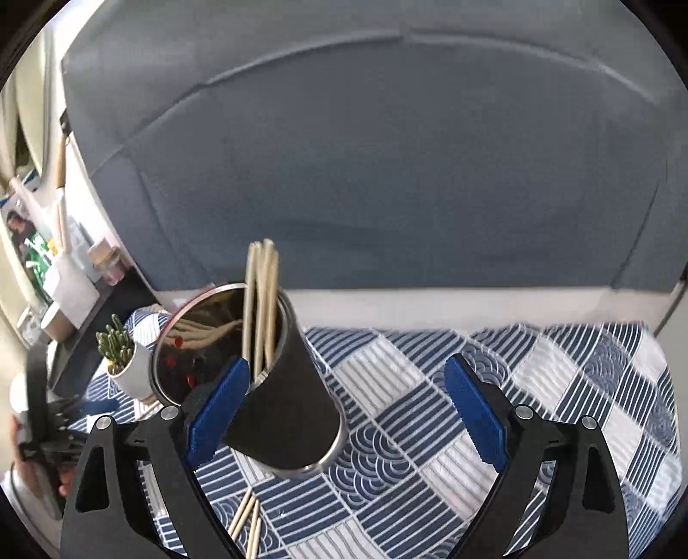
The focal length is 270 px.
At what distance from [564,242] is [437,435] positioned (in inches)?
10.83

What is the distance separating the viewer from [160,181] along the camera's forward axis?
0.29m

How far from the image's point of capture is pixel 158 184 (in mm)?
298

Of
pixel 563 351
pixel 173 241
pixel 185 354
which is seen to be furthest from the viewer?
pixel 173 241

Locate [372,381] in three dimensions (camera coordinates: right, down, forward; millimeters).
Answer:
(33, 104, 275)

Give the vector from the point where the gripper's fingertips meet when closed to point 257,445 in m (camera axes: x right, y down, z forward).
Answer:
(-0.057, 0.069, 0.016)

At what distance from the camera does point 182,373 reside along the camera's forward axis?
0.531 feet

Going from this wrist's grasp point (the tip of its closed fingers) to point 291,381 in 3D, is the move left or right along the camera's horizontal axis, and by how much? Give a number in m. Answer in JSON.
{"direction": "left", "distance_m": 0.029}

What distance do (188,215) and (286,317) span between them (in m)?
0.29

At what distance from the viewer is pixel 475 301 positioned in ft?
1.09

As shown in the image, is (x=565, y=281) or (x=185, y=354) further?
(x=565, y=281)

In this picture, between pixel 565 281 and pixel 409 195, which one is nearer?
pixel 409 195

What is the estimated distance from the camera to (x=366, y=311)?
368 millimetres

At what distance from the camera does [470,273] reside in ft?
1.02

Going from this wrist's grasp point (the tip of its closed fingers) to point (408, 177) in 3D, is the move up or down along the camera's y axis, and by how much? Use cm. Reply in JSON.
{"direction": "up", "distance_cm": 14.6}

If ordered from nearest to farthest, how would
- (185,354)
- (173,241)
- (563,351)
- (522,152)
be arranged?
1. (185,354)
2. (522,152)
3. (563,351)
4. (173,241)

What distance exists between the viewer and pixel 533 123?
0.17 metres

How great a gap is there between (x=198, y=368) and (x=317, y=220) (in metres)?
0.21

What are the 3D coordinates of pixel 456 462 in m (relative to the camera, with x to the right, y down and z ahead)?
(0.107, 0.165, 0.190)

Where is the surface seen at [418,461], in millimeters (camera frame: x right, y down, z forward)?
(70, 163, 200)

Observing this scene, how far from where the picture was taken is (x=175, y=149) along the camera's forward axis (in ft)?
0.84

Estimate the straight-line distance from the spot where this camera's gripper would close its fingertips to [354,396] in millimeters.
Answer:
159

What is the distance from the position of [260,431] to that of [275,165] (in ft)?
0.83

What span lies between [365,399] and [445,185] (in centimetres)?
23.7

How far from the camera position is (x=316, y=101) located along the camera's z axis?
20.5cm

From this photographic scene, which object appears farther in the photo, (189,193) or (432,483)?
(189,193)

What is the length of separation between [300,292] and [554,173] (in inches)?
14.74
